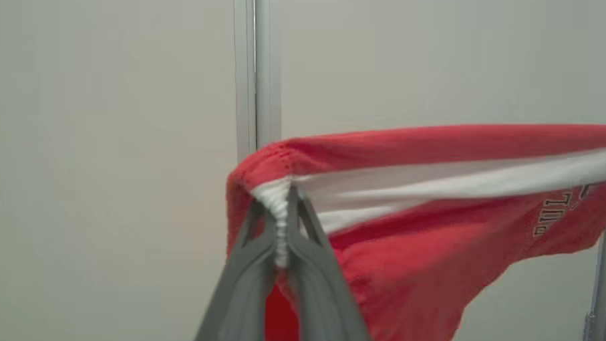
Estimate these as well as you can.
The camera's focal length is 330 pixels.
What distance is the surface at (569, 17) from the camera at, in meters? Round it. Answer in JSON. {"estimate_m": 0.77}
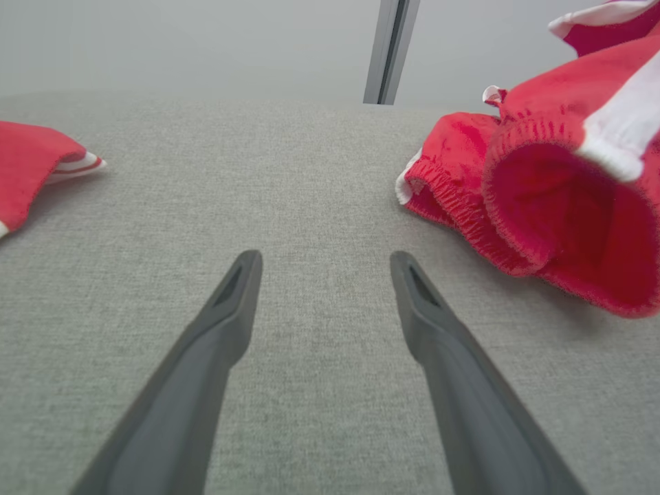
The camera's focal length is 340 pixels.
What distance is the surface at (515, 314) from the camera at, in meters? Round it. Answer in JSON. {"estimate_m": 0.17}
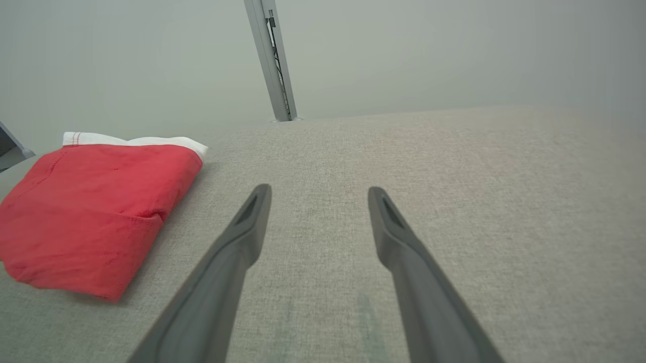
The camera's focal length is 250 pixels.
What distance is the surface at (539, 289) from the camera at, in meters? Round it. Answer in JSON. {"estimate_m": 0.14}
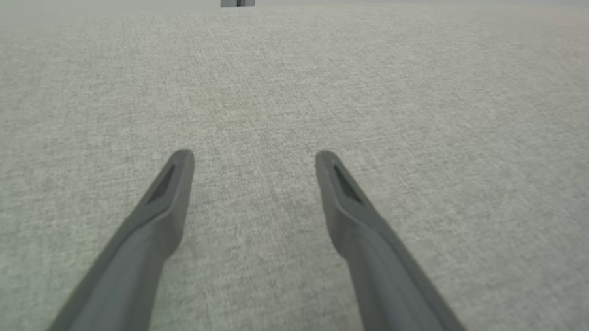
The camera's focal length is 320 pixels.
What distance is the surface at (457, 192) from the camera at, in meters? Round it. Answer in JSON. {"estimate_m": 0.14}
